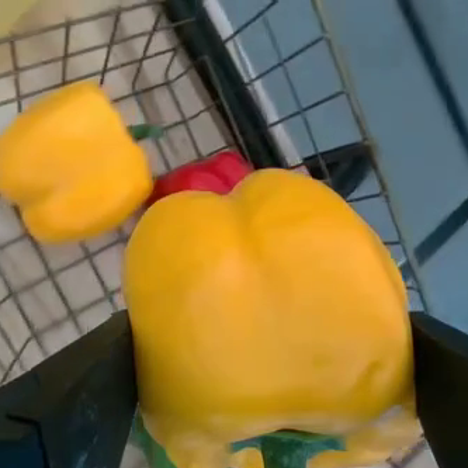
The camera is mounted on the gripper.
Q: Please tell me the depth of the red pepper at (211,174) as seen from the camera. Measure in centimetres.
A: 26.4 cm or so.
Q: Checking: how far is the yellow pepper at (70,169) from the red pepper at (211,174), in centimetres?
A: About 7.9 cm, straight-line.
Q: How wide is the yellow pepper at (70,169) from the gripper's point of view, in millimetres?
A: Something like 68 mm.
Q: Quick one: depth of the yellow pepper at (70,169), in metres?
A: The depth is 0.224 m.
